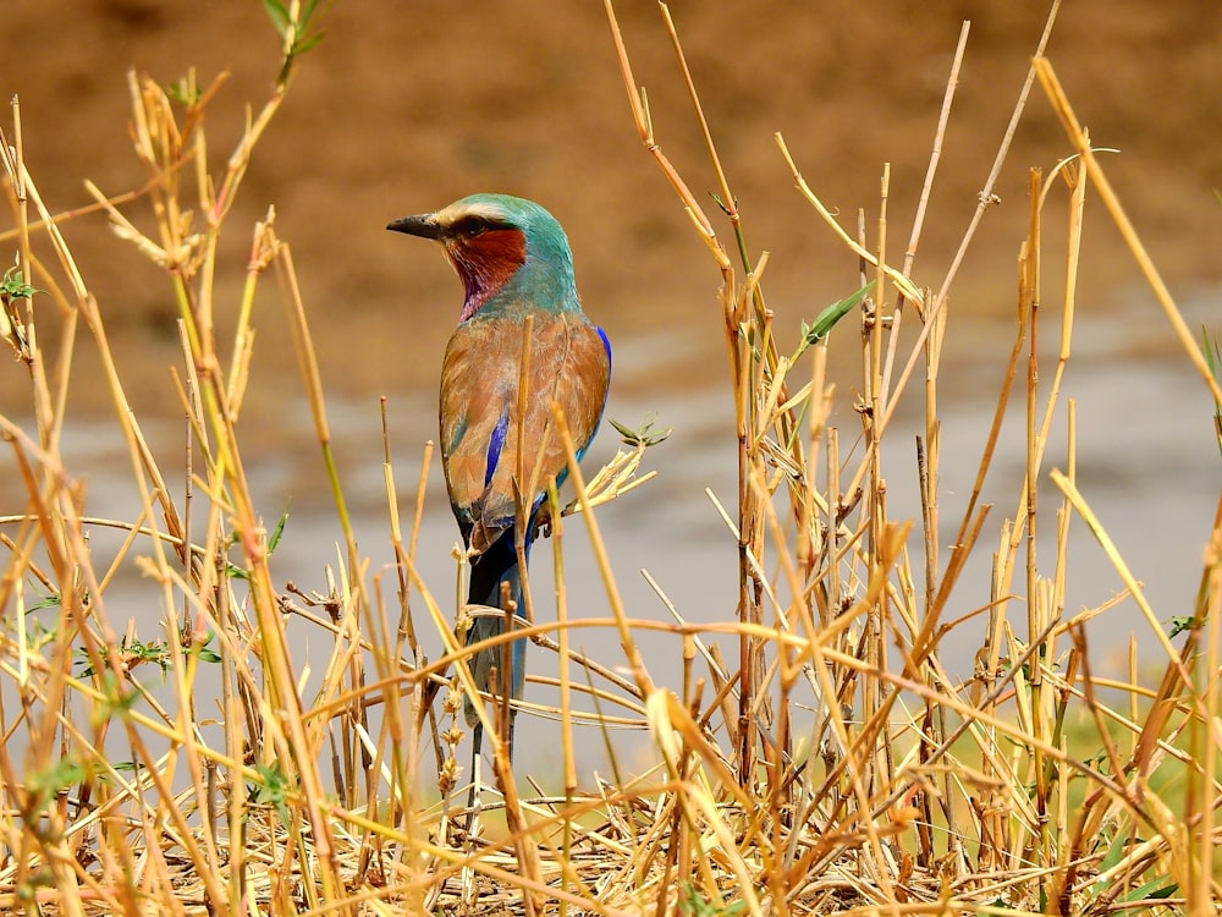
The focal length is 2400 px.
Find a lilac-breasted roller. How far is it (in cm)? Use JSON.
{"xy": [489, 395], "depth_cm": 134.9}
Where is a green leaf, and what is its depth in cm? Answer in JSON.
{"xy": [830, 319], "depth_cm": 112.4}
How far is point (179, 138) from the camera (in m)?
0.917
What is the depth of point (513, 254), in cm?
144.0
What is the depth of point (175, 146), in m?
0.917
